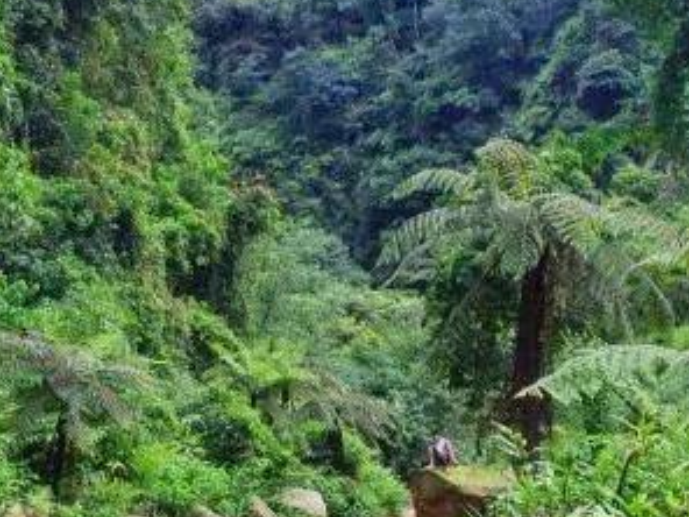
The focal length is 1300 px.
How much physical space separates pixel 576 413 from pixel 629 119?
1800 cm

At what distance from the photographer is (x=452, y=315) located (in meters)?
11.5

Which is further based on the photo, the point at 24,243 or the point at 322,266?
the point at 322,266

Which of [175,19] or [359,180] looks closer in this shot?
[175,19]

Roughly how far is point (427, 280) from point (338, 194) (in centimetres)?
3138

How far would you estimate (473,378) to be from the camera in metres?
12.0

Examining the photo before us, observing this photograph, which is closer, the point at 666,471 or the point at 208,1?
the point at 666,471

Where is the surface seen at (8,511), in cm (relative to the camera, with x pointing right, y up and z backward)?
(-366, -275, -1388)

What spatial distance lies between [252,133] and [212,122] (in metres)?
4.59

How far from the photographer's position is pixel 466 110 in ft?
142

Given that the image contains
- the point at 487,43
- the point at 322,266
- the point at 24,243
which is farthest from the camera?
the point at 487,43

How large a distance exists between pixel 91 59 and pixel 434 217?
16.4 m

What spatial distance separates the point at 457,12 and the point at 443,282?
34.6 metres

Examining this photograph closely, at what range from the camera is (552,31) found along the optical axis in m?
44.3

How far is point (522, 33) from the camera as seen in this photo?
147 ft

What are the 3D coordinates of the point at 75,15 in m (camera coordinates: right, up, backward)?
(-5.29, 4.78, -25.29)

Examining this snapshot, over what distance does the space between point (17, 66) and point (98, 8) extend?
121 inches

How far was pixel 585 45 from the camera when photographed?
39.7 meters

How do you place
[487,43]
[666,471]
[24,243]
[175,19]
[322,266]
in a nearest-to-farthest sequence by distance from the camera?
1. [666,471]
2. [24,243]
3. [175,19]
4. [322,266]
5. [487,43]

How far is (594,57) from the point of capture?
124 feet

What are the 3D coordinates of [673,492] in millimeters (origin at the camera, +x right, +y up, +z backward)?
(1169, -834, -4666)

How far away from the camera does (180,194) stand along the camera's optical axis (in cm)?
2827

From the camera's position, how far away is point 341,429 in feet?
80.8
